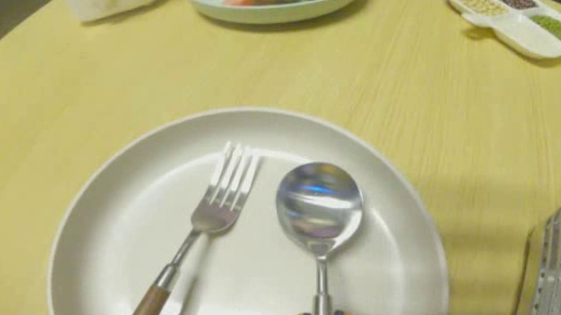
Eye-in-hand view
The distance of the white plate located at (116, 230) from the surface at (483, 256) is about 225 mm.
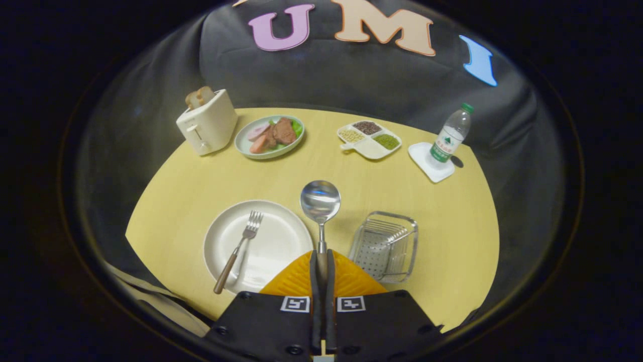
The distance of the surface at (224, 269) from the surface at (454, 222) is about 485 mm.
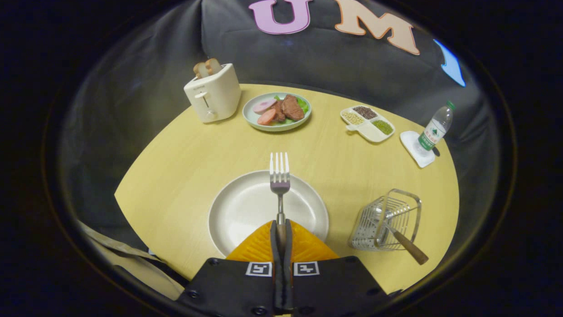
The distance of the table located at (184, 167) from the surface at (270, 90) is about 501 mm.
